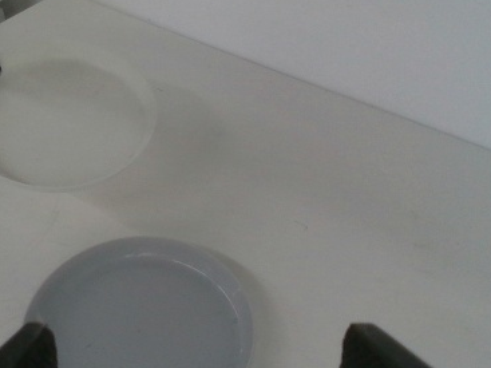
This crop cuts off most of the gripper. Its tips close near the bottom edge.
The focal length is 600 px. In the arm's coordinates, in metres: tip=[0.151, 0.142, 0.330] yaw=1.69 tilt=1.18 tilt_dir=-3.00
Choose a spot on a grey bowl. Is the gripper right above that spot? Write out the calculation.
Grey bowl: pixel (141, 301)
Where the gripper would land: below the image
Error right in the image ≈ -0.049 m
Error up in the image ≈ 0.256 m
Image right, in the arm's axes = (cos(yaw), sin(yaw)) = (cos(1.69), sin(1.69)) = (-0.119, 0.993)
Image up, in the arm's axes = (-sin(yaw), cos(yaw)) = (-0.993, -0.119)
Move = error right × image right + error up × image up = -0.049 × (-0.119, 0.993) + 0.256 × (-0.993, -0.119) = (-0.248, -0.079) m
Goal = tip + move = (0.151, 0.142) + (-0.248, -0.079) = (-0.097, 0.063) m
Length of the move = √((-0.248)² + (-0.079)²) = 0.260 m
Lined up (within 0.02 m)? 0.260 ≥ 0.02, so no
